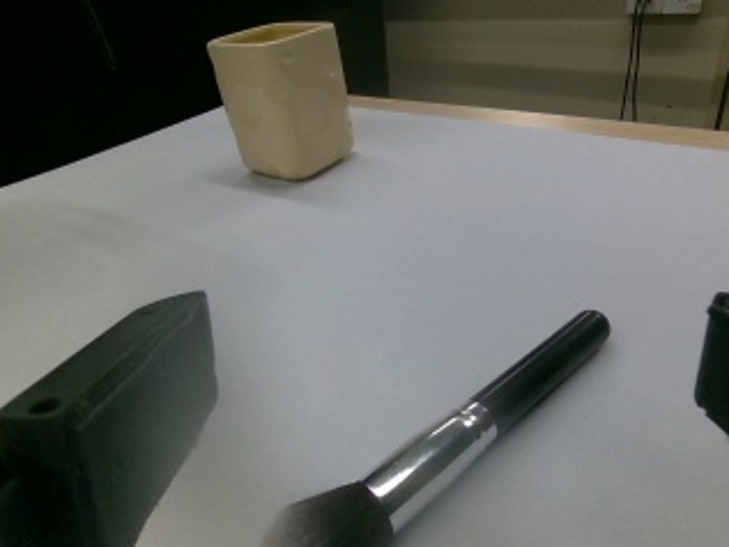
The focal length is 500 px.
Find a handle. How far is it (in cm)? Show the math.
Position in the image: (523, 384)
Opposite edges: (532, 350), (558, 382)
Span in pixels = √((558 - 532)² + (382 - 350)²) = 41 px
Actual span ≈ 1.6 cm
Depth = focal length · actual span / span in pixels = 500 · 1.6 / 41 = 19.5 cm
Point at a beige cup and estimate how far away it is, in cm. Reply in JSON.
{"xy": [274, 60], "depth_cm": 35.5}
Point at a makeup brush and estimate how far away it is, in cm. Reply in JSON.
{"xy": [350, 520], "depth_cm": 14.5}
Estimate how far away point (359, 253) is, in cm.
30.8
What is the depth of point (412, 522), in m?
0.165
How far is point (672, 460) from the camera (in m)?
0.172
